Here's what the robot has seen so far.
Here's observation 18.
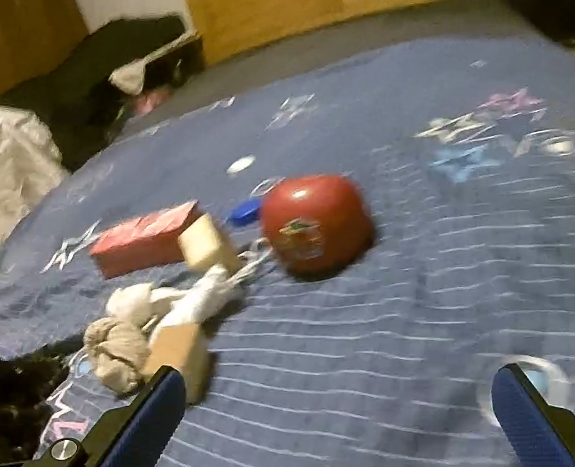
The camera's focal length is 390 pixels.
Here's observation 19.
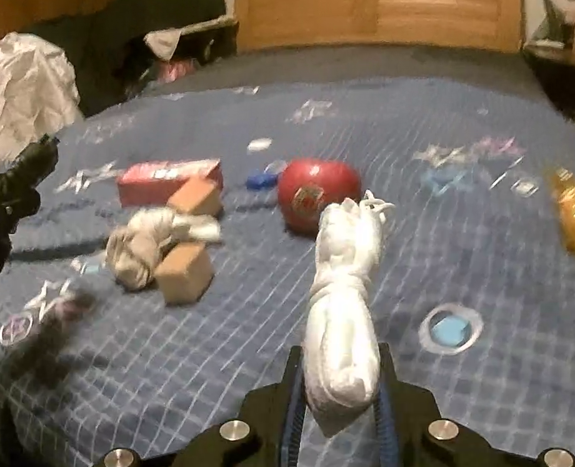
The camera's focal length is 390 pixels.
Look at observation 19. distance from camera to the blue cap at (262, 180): 44.7 cm
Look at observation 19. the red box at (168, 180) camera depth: 43.9 cm
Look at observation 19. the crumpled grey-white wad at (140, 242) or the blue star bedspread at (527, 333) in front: the blue star bedspread
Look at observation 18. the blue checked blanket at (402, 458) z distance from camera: 14.1 cm
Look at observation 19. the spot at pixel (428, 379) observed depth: 19.0 cm
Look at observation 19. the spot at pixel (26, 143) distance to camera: 123.8 cm
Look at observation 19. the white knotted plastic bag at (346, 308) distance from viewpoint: 11.1 cm
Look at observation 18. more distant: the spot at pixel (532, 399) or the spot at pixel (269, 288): the spot at pixel (269, 288)
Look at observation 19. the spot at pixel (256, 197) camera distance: 42.8 cm
